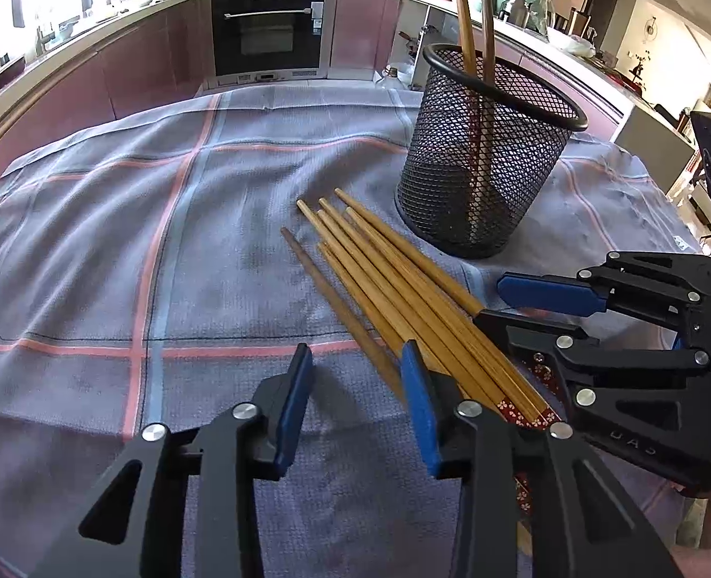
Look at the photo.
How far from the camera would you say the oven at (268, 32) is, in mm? about 1504 mm
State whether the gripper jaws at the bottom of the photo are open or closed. The jaws at the bottom are open.
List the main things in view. Chopsticks, mesh cup, plaid cloth, oven, gripper jaws
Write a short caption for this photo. Robot grippers near chopsticks on a kitchen table
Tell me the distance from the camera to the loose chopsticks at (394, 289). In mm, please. about 150 mm
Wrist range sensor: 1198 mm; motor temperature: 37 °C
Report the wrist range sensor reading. 1198 mm
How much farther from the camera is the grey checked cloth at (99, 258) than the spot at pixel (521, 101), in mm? about 44 mm
